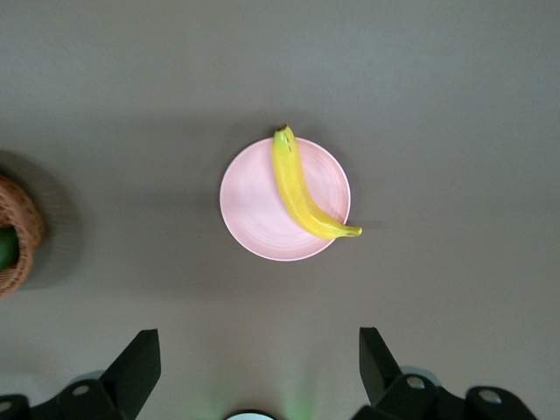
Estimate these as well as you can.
Q1. What depth would a depth sensor at the camera report for point <127, 68> in mm?
A1. approx. 474 mm

Q2. More than 270 mm between the camera and point <257, 53>? Answer yes or no.
A2. yes

Q3. I need to know: is point <255, 164> over 290 mm from the camera? Answer yes or no.
A3. yes

Q4. Please determine how far apart point <255, 164> and point <127, 68> are. In mm, please.
A4. approx. 225 mm

Q5. Compute the depth of point <287, 190> in camera coordinates. In mm, please.
A5. approx. 489 mm

